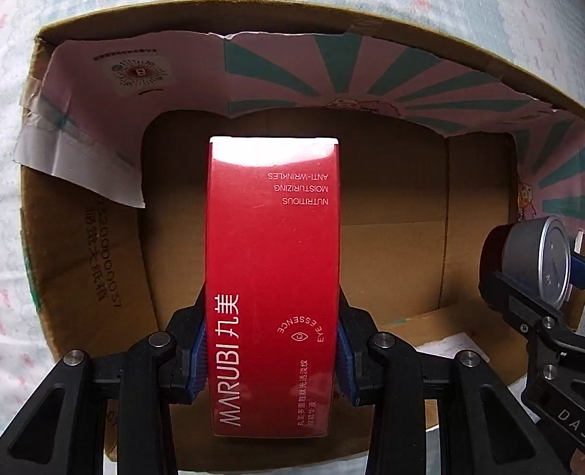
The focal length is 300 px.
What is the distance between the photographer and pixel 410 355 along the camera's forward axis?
0.240 ft

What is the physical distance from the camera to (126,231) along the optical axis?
5.26 inches

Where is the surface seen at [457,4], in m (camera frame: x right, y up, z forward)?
(0.155, 0.201, 0.170)

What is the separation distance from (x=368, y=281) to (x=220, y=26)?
17.4 centimetres

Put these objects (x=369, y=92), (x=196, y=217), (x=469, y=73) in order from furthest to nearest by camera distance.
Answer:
(x=196, y=217)
(x=369, y=92)
(x=469, y=73)

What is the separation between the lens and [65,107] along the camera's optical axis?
0.238 ft

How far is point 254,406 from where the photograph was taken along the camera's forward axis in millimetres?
84

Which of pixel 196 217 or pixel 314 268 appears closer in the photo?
pixel 314 268

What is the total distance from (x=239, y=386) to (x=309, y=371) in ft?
0.074

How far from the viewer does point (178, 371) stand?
0.069 metres

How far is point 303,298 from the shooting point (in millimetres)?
85

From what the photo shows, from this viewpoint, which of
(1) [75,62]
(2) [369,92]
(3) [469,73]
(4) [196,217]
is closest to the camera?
(1) [75,62]

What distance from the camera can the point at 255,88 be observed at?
12.1 cm

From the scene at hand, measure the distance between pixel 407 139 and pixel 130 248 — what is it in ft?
0.604

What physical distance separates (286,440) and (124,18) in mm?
165

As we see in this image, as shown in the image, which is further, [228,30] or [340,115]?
[340,115]

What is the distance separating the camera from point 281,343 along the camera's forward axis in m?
0.085

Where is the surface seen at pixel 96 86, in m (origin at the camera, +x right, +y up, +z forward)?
(-0.078, 0.059, 0.086)

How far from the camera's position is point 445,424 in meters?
0.063

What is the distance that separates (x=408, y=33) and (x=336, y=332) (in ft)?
0.336

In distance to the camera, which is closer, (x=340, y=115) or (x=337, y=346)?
(x=337, y=346)

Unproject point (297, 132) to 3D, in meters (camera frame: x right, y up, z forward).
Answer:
(0.003, 0.062, 0.167)

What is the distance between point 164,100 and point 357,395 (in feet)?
0.490
